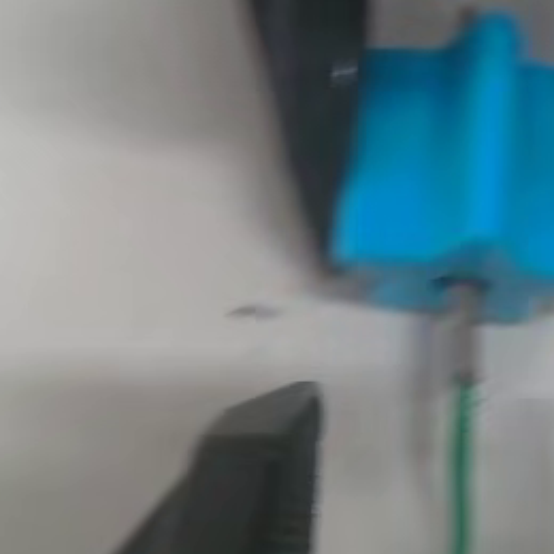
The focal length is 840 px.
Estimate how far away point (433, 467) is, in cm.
10.9
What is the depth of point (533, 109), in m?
0.10
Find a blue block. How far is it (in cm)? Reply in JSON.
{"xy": [469, 182], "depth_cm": 9.2}
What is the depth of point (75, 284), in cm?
10.7
